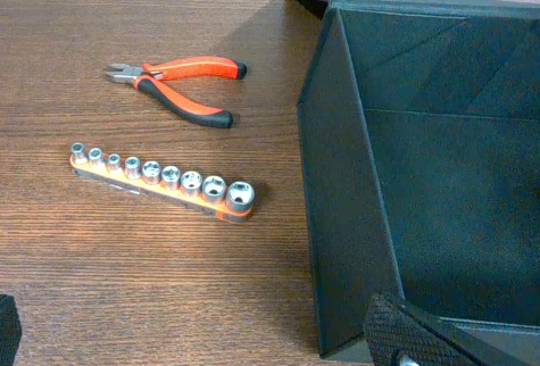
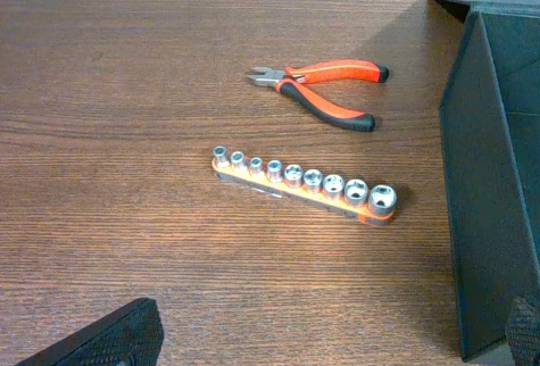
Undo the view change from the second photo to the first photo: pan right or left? Left.
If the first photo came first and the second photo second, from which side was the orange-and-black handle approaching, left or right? Left.
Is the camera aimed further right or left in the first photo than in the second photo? Right.
